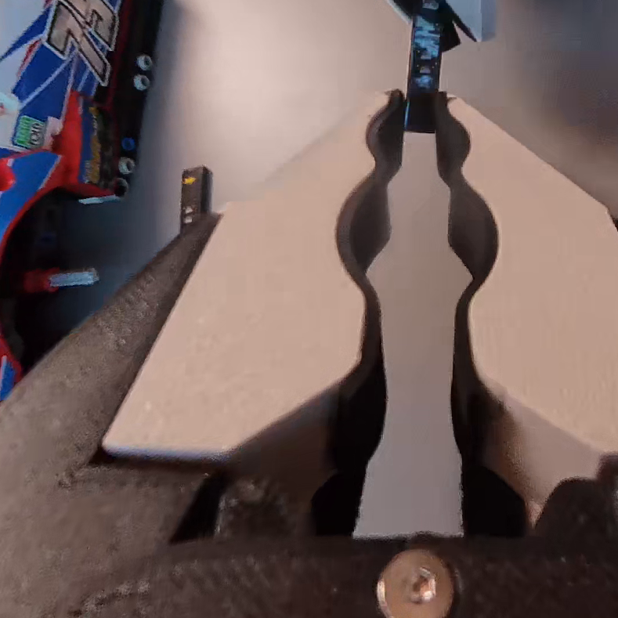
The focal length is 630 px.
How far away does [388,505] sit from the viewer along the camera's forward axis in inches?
6.65

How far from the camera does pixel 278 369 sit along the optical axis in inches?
3.06

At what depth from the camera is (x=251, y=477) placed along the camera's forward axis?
71mm

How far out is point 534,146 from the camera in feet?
0.517
